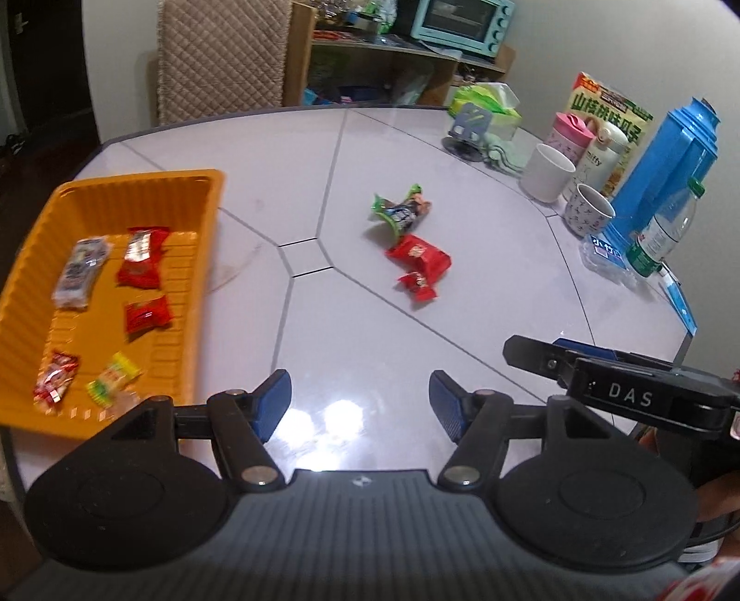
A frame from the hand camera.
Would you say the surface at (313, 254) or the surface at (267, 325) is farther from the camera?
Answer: the surface at (313, 254)
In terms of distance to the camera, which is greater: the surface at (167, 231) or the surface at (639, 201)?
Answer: the surface at (639, 201)
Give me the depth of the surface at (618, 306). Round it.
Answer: 43 cm
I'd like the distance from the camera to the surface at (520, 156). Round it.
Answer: 61 cm
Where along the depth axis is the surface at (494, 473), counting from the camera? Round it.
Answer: 6 cm
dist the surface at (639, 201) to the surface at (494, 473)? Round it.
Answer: 66 cm
